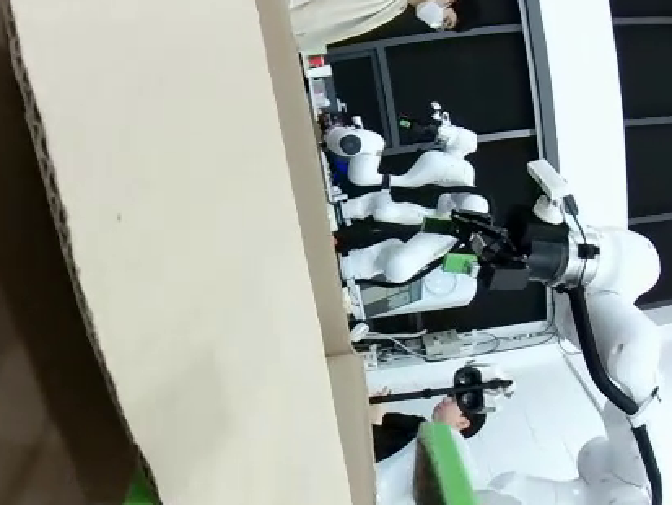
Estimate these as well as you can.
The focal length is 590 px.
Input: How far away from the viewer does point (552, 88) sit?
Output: 433.1 centimeters
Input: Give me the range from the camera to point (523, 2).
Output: 429.7 centimeters
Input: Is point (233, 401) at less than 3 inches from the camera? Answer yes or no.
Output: no
